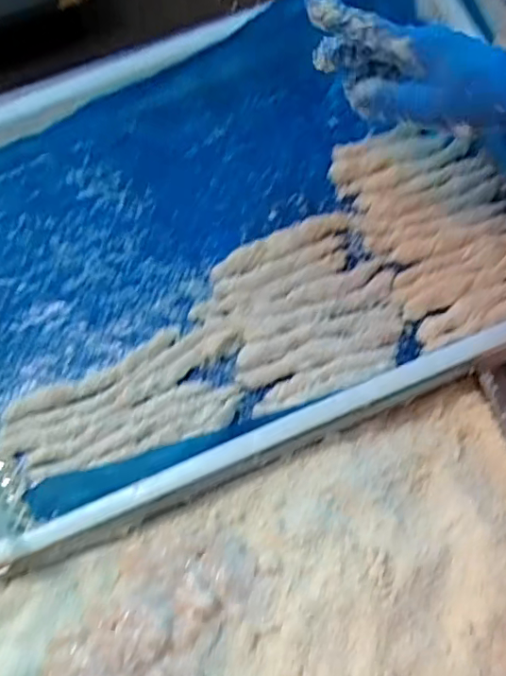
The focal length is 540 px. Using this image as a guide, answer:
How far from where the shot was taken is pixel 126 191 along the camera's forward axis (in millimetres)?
534

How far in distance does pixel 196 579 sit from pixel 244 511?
0.064m

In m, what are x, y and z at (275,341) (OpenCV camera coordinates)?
(0.021, 0.007, 0.461)

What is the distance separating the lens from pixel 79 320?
19.39 inches

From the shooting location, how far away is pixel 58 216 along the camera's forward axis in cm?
53.3

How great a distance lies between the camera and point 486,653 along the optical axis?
343 millimetres

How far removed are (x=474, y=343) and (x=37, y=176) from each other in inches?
16.35

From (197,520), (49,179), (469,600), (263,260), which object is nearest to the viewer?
(469,600)

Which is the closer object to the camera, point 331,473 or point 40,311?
point 331,473

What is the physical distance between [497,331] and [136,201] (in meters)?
0.336

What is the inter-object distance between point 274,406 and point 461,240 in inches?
8.66

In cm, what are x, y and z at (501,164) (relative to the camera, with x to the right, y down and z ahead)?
(22.7, -15.1, 50.5)

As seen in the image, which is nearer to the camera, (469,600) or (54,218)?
(469,600)

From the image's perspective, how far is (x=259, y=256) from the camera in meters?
0.486

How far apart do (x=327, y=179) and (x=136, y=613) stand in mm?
410

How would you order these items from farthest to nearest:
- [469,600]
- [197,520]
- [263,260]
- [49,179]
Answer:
[49,179] → [263,260] → [197,520] → [469,600]

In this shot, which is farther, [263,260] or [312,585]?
[263,260]

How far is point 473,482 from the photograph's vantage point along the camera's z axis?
16.18 inches

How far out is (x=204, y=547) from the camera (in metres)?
0.405

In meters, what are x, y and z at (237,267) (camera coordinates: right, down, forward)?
(-0.010, -0.055, 0.486)

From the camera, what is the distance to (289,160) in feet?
1.748

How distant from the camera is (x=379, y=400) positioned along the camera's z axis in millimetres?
413

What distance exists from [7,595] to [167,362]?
221 millimetres
